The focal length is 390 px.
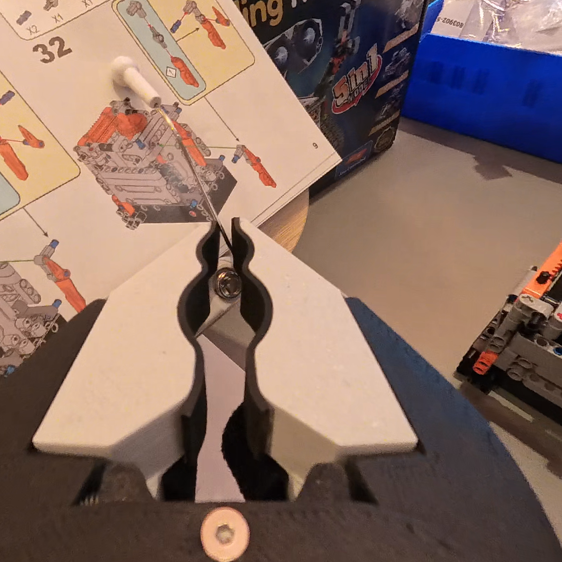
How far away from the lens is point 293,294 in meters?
0.098

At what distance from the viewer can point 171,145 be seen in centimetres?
14.7

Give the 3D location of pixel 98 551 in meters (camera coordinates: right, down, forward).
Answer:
(-0.023, 0.033, 0.046)

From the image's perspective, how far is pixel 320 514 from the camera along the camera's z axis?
5.4 centimetres

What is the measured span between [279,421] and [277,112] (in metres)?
0.143

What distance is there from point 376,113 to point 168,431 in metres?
0.403

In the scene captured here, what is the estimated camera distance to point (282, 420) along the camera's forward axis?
6.9 cm

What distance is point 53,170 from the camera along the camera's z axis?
0.125 metres

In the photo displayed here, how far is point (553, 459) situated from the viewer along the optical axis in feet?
0.880

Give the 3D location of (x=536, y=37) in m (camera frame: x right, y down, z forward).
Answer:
(0.209, -0.206, 0.356)

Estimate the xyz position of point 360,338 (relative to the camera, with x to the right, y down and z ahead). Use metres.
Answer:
(0.016, 0.012, 0.087)

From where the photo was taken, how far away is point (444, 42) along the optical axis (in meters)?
0.404

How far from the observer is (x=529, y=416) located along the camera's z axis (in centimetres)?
28.4

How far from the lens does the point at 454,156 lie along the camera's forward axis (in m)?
0.447
